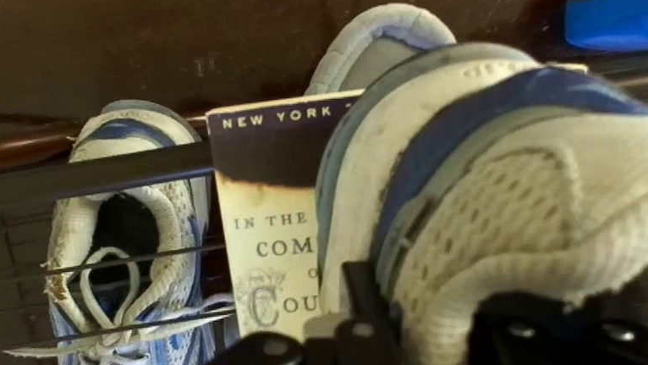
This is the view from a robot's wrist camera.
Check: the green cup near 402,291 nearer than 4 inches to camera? I can't tell, because I don't see any green cup.
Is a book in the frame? yes
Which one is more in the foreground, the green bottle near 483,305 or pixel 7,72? This photo doesn't show any green bottle.
